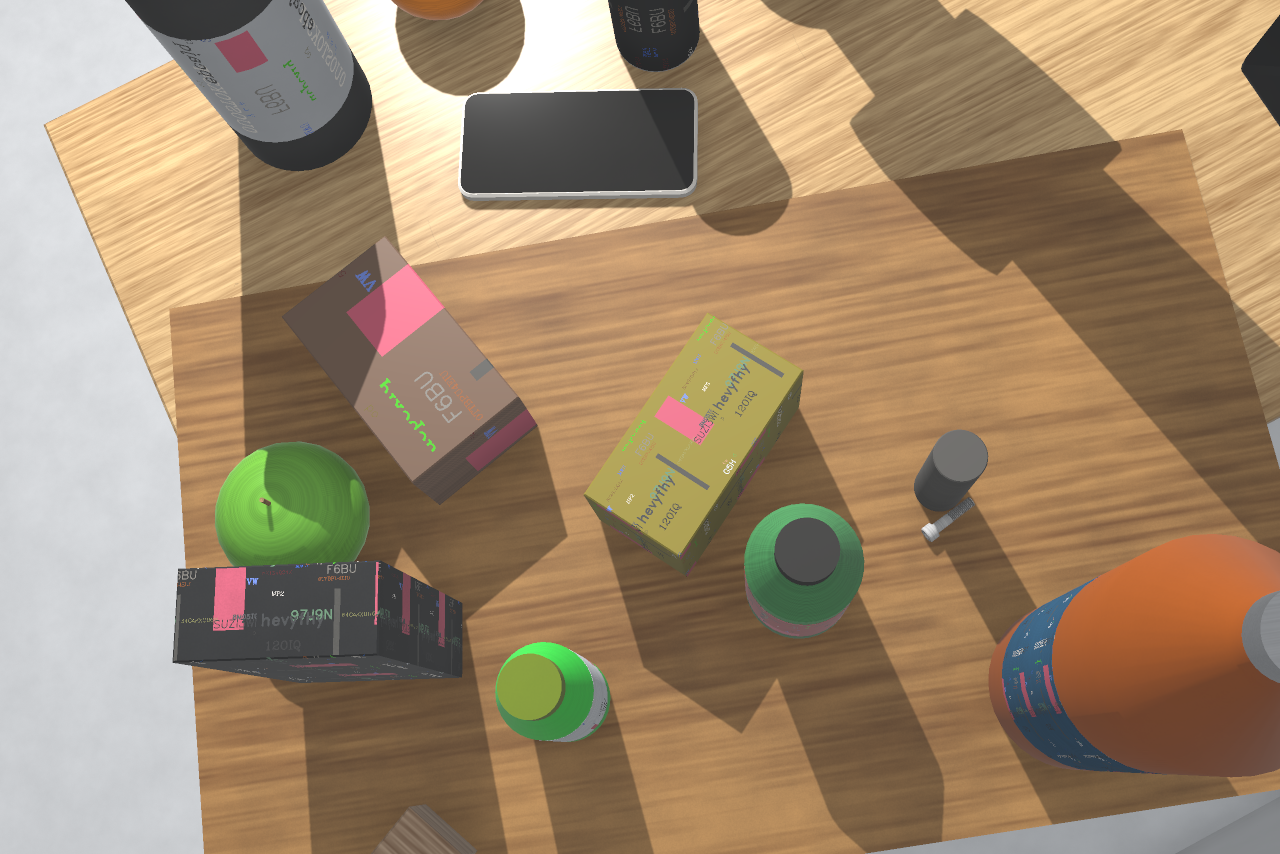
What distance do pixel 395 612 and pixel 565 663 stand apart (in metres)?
0.085

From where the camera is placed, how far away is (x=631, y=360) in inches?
30.15

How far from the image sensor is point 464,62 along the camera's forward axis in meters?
0.826

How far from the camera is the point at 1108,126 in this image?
0.779m

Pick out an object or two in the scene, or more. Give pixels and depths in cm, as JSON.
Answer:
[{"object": "bottle", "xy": [802, 570], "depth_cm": 59.5}]

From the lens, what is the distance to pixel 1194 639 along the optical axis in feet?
1.439

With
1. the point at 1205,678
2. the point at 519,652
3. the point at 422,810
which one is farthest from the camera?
the point at 422,810

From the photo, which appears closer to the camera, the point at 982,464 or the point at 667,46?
the point at 982,464

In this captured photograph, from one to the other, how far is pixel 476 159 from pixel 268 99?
13.0cm

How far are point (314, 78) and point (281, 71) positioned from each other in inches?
1.13

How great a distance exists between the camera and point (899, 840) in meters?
0.688

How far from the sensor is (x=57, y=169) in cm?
173.5

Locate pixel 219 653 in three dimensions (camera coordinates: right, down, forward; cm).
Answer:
(-18.5, 10.0, 57.1)

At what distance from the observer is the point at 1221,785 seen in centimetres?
68.1

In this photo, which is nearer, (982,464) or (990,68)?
(982,464)

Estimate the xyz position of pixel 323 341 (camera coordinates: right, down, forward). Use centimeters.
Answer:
(-17.4, -4.7, 71.6)

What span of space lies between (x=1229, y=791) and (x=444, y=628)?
42.1 cm

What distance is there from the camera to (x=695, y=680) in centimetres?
71.7
